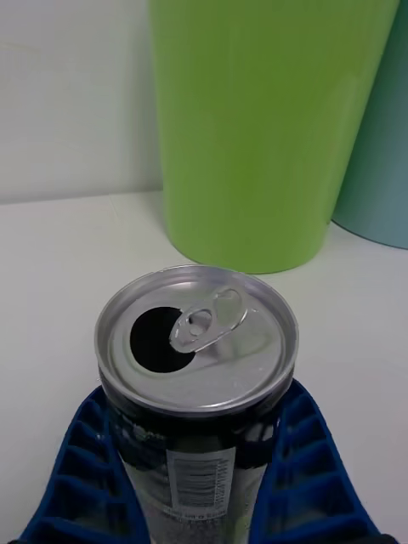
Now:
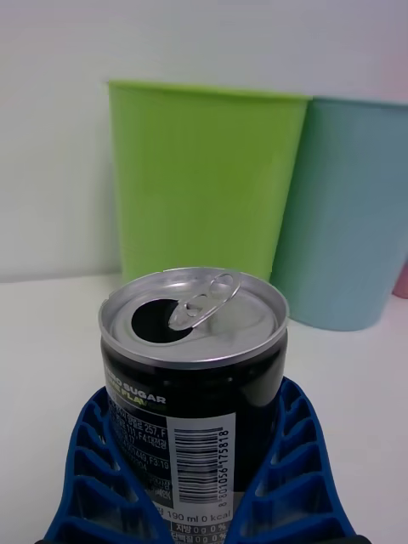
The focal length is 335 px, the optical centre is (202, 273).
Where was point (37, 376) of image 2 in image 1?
[74, 291]
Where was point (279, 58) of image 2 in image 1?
out of view
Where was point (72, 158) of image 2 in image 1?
[98, 36]
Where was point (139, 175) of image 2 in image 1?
[189, 15]
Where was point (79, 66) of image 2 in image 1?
out of view
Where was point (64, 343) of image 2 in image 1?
[101, 259]
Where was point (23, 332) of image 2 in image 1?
[56, 248]
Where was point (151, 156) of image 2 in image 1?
out of view
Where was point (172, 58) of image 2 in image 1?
out of view
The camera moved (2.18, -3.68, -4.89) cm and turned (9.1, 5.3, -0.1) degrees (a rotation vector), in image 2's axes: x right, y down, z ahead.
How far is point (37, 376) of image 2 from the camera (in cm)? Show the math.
Match in image 1: (74, 291)
Lens distortion: small
Corrected for the turn = (74, 291) rotated by (-9.1, -5.3, 0.1) degrees = (34, 347)
Shift in y = 347 − 376 = -29 px
Pixels from centre = 347 − 273 = 74 px
Depth = (focal length × move down − pixels from centre × move ahead) ÷ shift = (335 × (-3.68) − 74 × (-4.89)) ÷ (-29) = (-1232.8 − (-361.86)) ÷ (-29) = -870.94 ÷ (-29) = 30.0 cm
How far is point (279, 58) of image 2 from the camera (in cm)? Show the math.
Match in image 1: out of view, so can't triangulate
Depth by eye ≈ 37.5 cm
